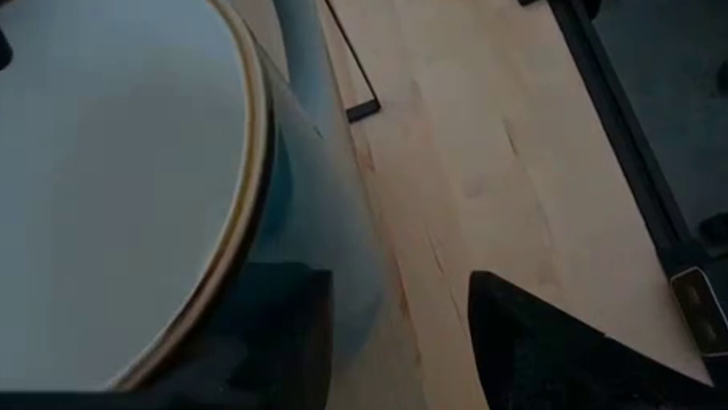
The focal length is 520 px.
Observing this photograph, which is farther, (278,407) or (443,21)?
(443,21)

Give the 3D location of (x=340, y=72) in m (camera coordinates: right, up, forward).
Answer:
(-0.018, 0.103, 0.404)

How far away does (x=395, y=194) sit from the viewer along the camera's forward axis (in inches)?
14.14

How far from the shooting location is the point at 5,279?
0.098m

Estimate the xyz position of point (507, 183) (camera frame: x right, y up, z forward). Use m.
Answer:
(0.094, 0.014, 0.340)

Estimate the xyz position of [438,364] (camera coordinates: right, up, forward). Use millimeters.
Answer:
(46, -98, 317)

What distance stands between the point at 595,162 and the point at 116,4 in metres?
0.297

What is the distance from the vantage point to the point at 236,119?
0.303 ft

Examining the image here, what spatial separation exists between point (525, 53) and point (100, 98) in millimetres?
320

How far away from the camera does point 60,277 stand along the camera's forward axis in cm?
9.6

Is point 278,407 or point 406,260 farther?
point 406,260

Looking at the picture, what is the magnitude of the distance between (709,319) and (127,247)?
27.1cm

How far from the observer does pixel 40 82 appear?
0.368 feet

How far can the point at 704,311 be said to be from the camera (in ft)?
0.842

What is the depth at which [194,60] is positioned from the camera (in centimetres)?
9.8

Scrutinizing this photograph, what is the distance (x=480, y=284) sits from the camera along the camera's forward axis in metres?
0.101

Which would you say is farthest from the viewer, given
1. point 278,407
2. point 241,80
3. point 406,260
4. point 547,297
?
point 406,260

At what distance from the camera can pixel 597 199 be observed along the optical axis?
0.322 metres

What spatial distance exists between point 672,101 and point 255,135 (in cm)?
131.0

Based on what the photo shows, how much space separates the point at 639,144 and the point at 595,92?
0.150 feet

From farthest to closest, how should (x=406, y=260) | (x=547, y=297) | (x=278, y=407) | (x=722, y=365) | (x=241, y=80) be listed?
(x=406, y=260)
(x=547, y=297)
(x=722, y=365)
(x=241, y=80)
(x=278, y=407)

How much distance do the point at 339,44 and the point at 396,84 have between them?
0.064m

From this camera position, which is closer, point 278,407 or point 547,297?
point 278,407
